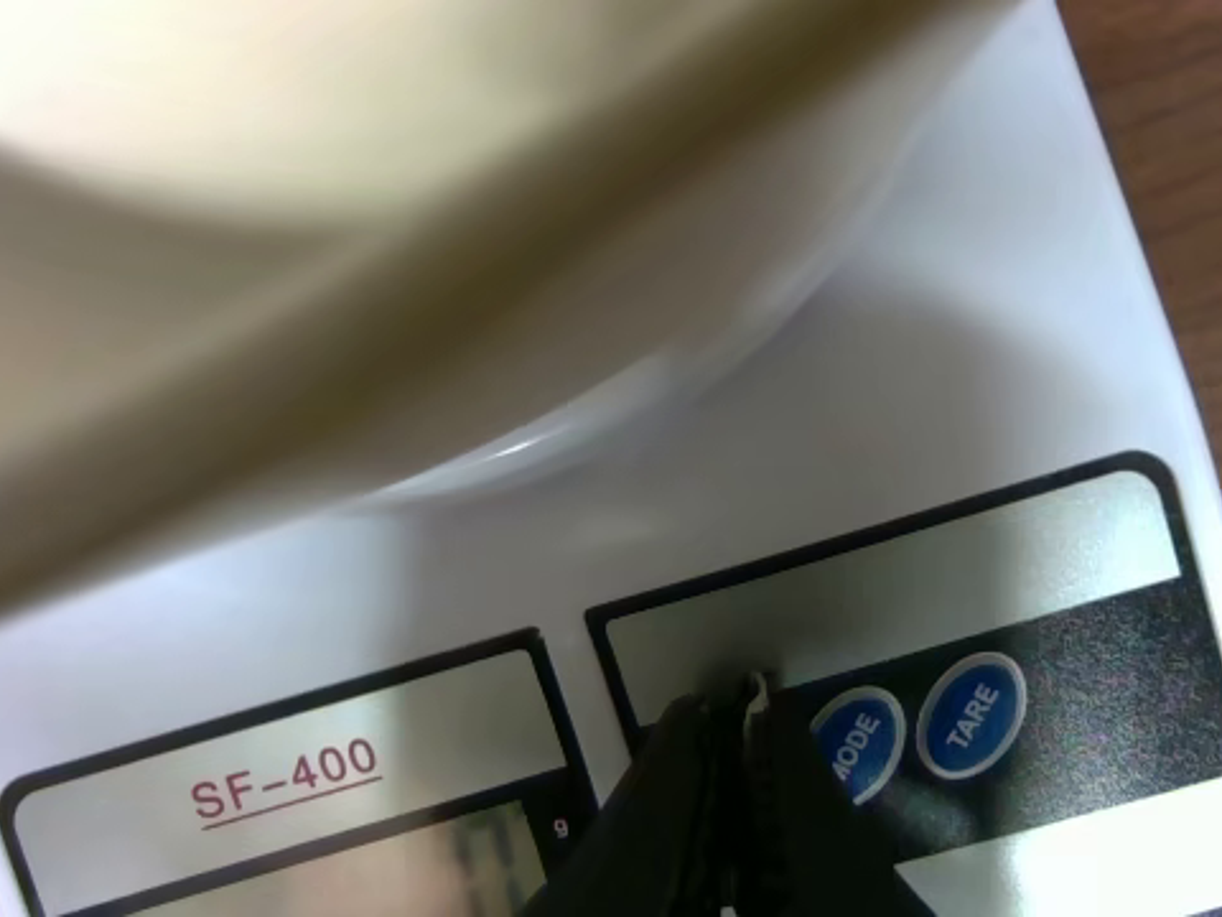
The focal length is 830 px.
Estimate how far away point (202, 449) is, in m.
0.107
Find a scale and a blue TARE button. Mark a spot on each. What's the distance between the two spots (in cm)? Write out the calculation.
Scale: pixel (314, 724), depth: about 10.4 cm
Blue TARE button: pixel (971, 717), depth: about 9.9 cm
Difference across the image: about 8.2 cm
Depth difference = 10.4 - 9.9 = 0.5 cm
Total distance = sqrt(difference across the image^2 + depth difference^2) = sqrt(8.2^2 + 0.5^2) = 8.2 cm
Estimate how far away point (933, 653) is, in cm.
9.9
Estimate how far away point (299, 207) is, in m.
0.105
